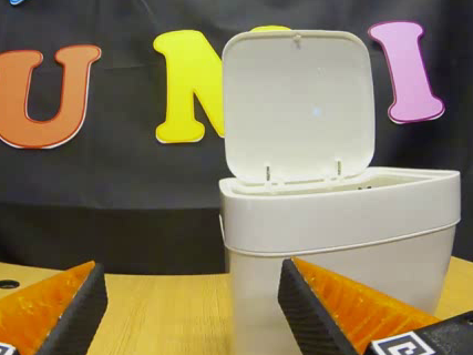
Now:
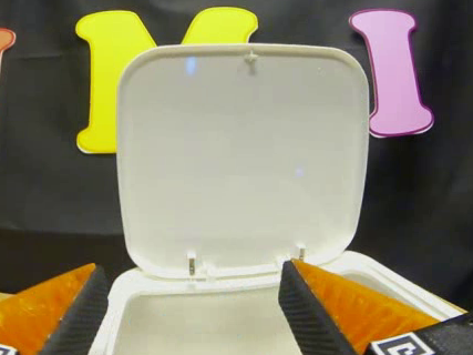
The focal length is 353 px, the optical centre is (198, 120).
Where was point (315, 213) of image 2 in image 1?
[347, 142]
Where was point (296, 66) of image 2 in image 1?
[325, 47]
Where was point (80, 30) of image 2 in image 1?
[157, 46]
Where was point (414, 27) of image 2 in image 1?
[422, 33]
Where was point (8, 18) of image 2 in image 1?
[94, 37]
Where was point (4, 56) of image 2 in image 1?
[92, 67]
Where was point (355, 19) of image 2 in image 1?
[373, 30]
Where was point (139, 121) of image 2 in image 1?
[235, 81]
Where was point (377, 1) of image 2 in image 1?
[390, 15]
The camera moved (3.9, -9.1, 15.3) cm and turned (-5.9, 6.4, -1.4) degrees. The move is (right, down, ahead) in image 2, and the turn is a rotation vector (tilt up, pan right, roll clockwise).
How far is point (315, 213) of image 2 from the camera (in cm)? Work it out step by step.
Same point in image 1: (347, 142)
Lens distortion: too large to triangulate
Depth ≈ 25.6 cm
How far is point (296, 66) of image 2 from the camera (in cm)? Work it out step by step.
Same point in image 1: (325, 47)
Lens distortion: too large to triangulate
Depth ≈ 23.9 cm
